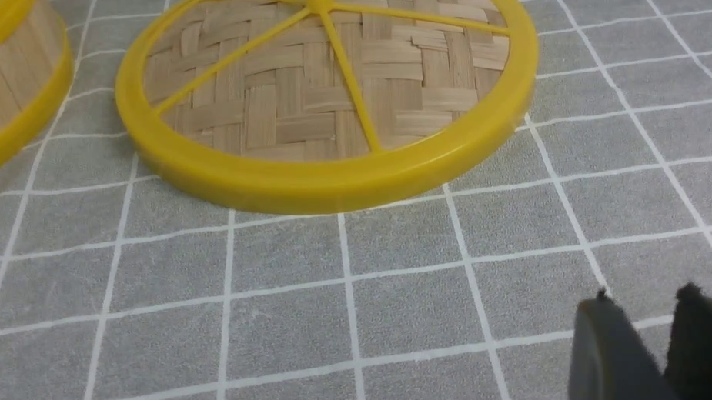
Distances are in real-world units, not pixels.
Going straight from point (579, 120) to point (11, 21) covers 285 mm.
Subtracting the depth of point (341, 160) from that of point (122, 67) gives 75 mm.
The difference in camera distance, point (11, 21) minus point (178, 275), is 56 mm.
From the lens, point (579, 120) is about 338 mm away.
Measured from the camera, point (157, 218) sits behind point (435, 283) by 43 mm.
